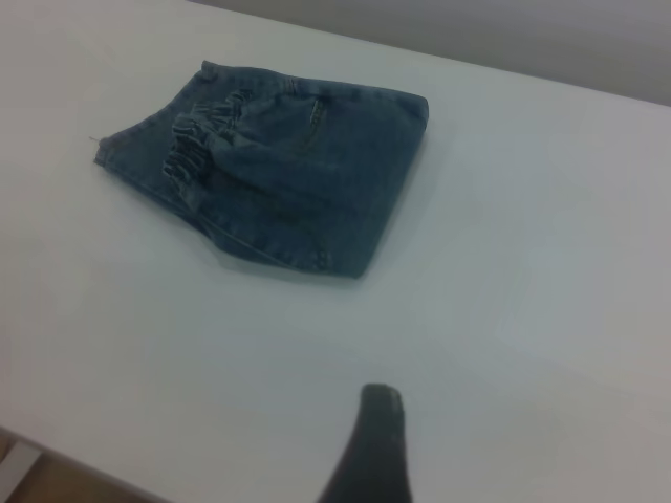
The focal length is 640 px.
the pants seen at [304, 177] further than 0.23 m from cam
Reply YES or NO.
YES.
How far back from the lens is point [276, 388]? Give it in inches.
18.6 in.
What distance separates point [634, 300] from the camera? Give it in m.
0.517 m.
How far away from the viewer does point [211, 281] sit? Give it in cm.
53.6 cm.
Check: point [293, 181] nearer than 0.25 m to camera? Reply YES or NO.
NO.
